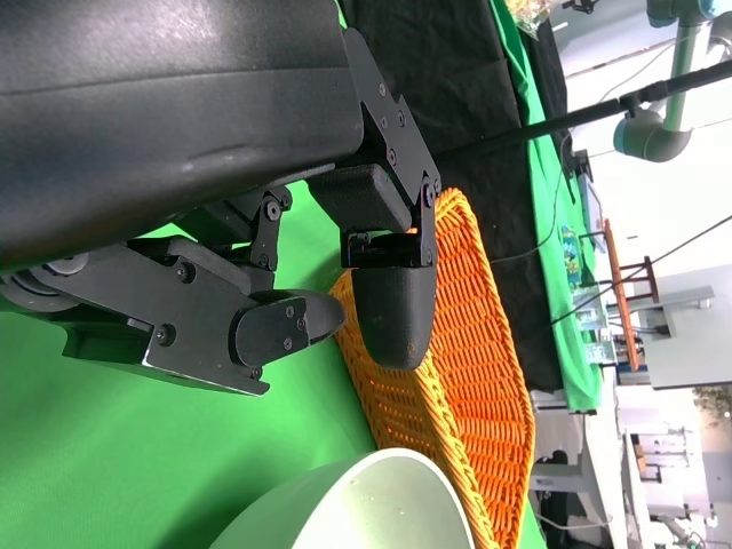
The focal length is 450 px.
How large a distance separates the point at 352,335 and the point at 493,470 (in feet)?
0.731

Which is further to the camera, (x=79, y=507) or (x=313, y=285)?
(x=313, y=285)

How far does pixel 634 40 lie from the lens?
148.0cm

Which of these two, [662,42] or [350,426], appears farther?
[662,42]

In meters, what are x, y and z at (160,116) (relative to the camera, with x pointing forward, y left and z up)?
(0.060, 0.029, 0.021)

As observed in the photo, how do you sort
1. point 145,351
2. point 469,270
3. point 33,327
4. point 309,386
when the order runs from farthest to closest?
point 469,270
point 309,386
point 33,327
point 145,351

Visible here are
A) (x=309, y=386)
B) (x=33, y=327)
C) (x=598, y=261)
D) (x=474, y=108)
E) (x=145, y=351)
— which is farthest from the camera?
(x=598, y=261)

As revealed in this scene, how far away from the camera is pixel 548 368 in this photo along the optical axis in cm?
100.3

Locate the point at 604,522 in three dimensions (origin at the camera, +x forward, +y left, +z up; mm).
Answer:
(1187, -611, -657)

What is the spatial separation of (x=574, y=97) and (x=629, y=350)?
100.3cm

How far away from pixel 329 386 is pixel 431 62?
654 mm

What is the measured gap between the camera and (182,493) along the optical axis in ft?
0.722

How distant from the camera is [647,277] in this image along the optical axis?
113.4cm

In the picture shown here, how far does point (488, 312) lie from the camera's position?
45.9 centimetres

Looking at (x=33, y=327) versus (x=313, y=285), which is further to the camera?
(x=313, y=285)

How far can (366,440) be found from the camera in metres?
0.360

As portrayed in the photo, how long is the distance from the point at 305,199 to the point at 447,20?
562mm

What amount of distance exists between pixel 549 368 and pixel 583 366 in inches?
2.82

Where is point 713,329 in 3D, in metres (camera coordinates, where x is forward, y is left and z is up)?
(1.235, -0.937, -0.151)

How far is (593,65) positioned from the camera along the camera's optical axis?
155.8 centimetres

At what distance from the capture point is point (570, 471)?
1.255 m

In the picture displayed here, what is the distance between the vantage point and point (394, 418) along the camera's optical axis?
0.340 m

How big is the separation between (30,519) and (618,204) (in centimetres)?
196.1
